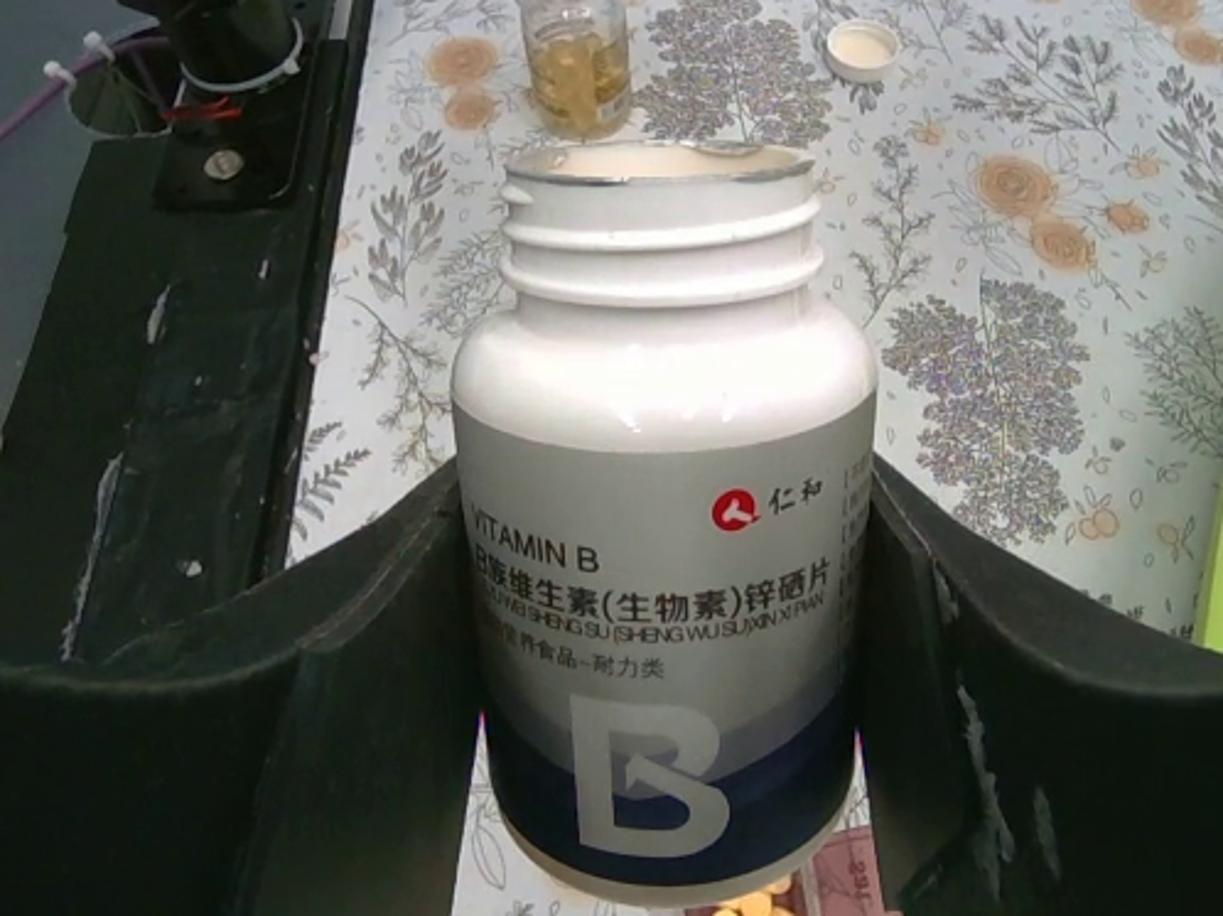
<question>How wide do my fingers need to spread to hold the white cap seen at [860, 50]? Round it.</question>
<answer>4 centimetres</answer>
<question>How far would I have to move to get from the uncapped white vitamin bottle seen at [661, 558] to the white cap seen at [860, 50] in a straight line? Round it.</question>
<answer>48 centimetres</answer>
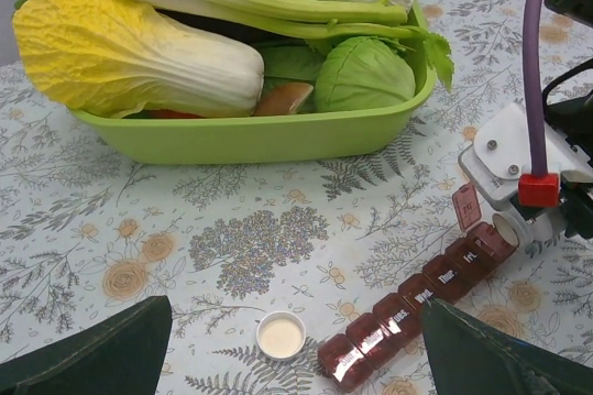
<question>How wide do my fingers need to spread to hold the small white cap seen at [281, 335]? Round it.</question>
<answer>4 centimetres</answer>
<question>How far would I have to move to get from the dark red pill organiser seen at [407, 307] to the small white cap seen at [281, 335] in a straight line? Round it.</question>
<answer>10 centimetres</answer>
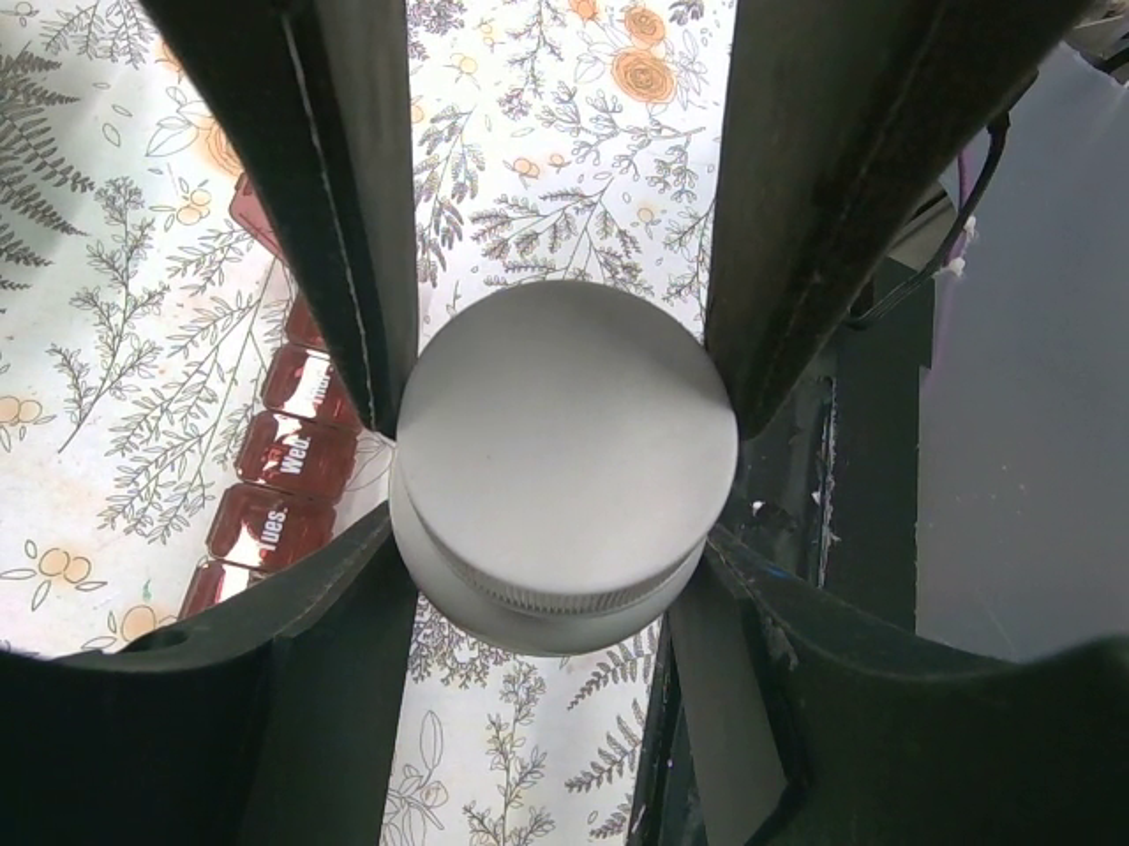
<question>How wide do my fingers need to spread to hold the bottle seen at [565, 448]? Round it.</question>
<answer>4 centimetres</answer>
